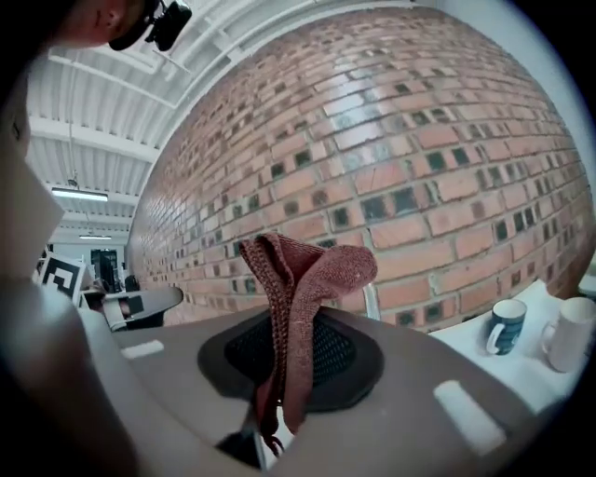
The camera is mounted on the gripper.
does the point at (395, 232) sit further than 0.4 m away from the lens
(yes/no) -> no
